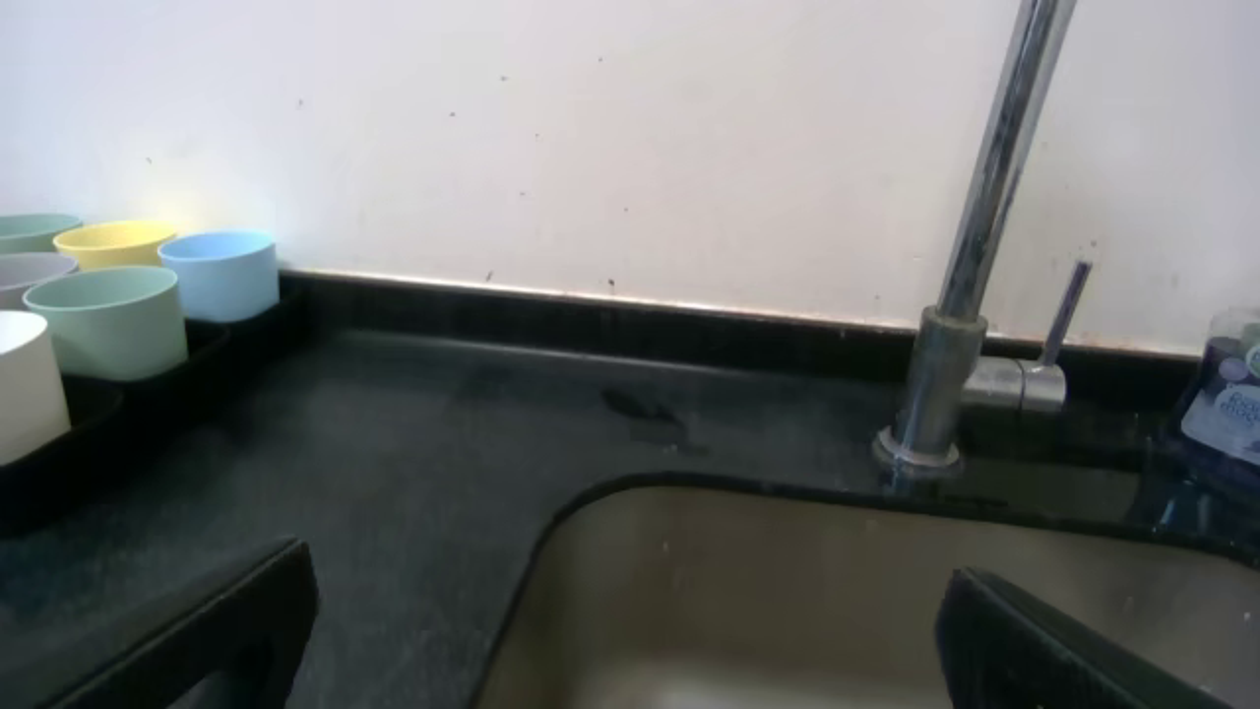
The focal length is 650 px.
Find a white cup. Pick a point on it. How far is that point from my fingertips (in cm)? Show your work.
Where the fingertips would meet: pixel (633, 553), depth ≈ 9.8 cm
White cup: pixel (32, 396), depth ≈ 32.1 cm
Forward = object depth - fingertip depth = 32.1 - 9.8 = 22.3 cm
Right of the fingertips ≈ -30.2 cm
Down from the fingertips ≈ -1.2 cm
Total distance = sqrt(forward^2 + right^2 + down^2) = sqrt(22.3^2 + (-30.2)^2 + (-1.2)^2) = 37.6 cm
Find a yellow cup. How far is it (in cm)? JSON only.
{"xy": [111, 245], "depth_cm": 48.9}
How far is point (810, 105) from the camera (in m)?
0.45
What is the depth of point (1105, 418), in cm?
48.4
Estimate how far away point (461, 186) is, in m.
0.50
